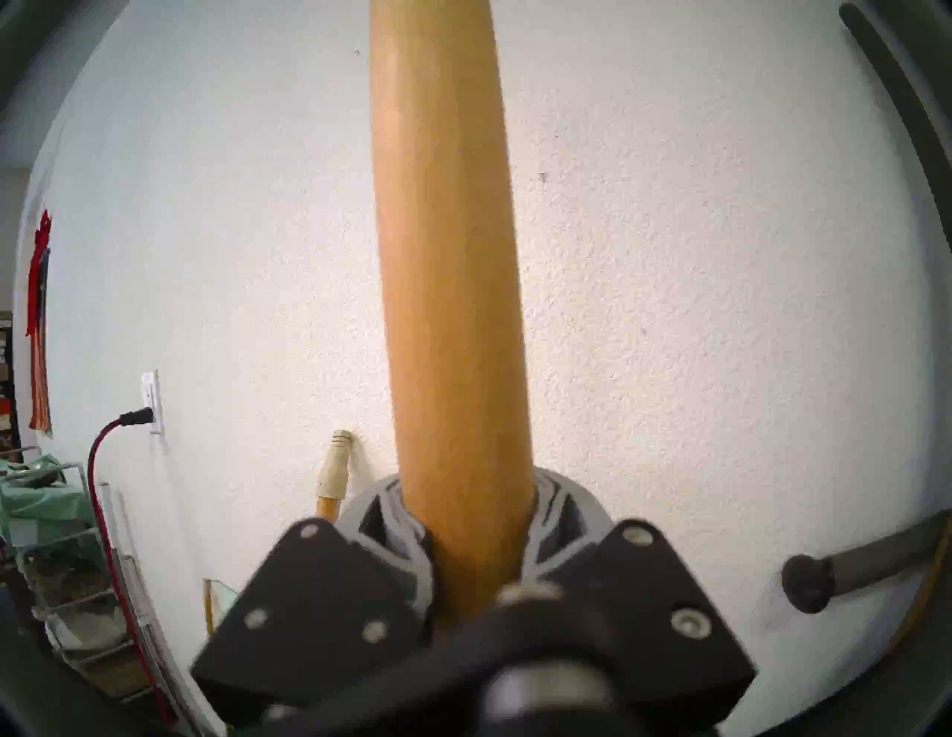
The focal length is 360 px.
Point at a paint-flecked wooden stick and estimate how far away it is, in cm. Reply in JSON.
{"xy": [441, 167], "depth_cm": 7.4}
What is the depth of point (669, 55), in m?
0.26
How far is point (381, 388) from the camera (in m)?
0.38
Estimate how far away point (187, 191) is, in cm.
52.1
